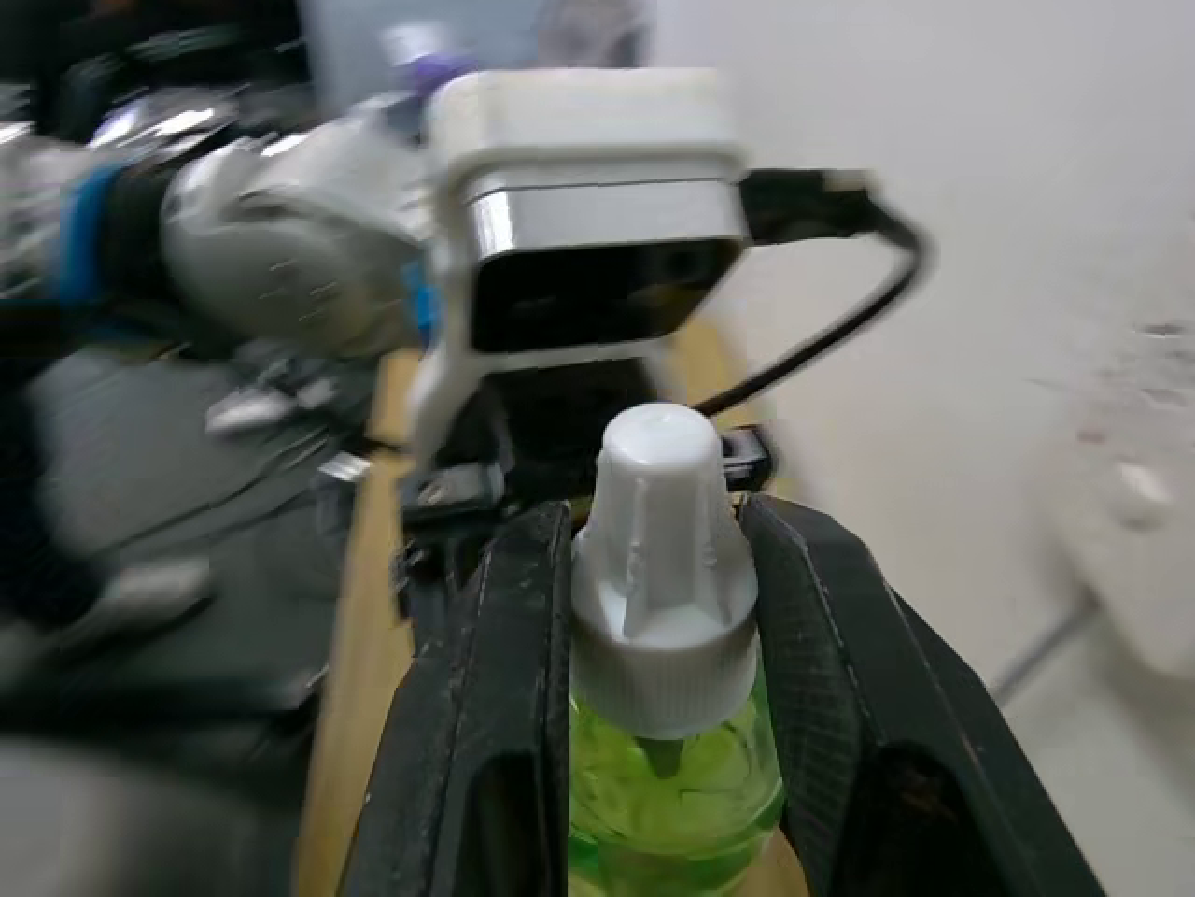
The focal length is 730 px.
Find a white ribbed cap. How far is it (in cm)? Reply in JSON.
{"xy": [661, 555], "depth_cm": 8.5}
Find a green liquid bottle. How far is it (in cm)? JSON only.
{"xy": [702, 729], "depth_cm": 9.5}
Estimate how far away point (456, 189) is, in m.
0.117
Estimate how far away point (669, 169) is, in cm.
11.9
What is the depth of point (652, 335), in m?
0.165
